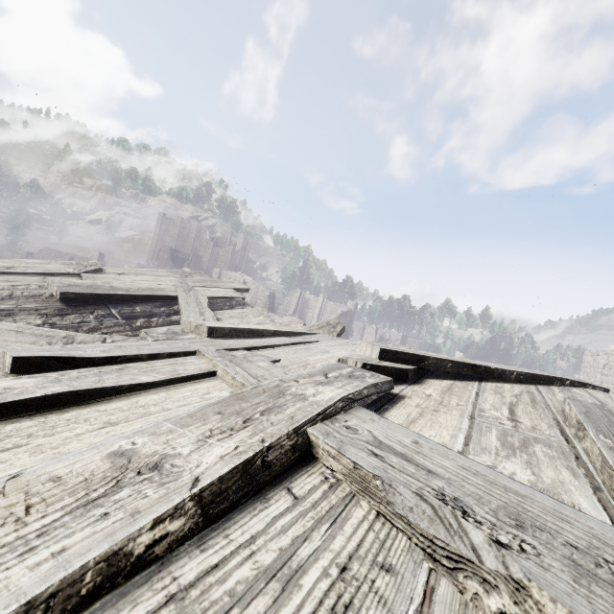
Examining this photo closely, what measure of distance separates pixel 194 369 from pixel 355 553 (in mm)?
1886

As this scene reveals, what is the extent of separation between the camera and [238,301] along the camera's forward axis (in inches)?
288

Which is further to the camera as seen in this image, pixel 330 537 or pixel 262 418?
pixel 262 418

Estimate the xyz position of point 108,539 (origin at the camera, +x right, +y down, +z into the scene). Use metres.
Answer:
(-0.47, 0.56, 0.73)

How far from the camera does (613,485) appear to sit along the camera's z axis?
1426mm

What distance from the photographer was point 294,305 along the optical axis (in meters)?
50.6

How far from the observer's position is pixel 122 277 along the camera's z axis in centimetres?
622

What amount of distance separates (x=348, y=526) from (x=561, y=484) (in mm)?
1232

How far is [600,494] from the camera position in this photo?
1.46m

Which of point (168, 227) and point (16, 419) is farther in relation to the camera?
point (168, 227)

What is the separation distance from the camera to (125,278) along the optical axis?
621 cm

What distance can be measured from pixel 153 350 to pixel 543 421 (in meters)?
3.37

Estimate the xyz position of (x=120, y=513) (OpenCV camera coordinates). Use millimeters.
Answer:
(-498, 552, 820)

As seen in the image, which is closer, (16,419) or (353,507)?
(353,507)

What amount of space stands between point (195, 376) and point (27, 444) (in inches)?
44.2

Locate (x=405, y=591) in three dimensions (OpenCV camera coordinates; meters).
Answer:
(0.25, 0.73, 0.79)

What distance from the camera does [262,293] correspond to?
43.7m

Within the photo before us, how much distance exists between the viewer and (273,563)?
2.69 ft

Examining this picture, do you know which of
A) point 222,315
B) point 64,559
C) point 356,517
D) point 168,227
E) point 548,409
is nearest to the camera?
point 64,559

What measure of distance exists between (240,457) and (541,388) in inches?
166

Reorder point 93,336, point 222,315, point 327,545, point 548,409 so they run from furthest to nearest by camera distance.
point 222,315
point 93,336
point 548,409
point 327,545

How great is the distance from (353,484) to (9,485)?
1125 millimetres

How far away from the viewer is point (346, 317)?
45.6m
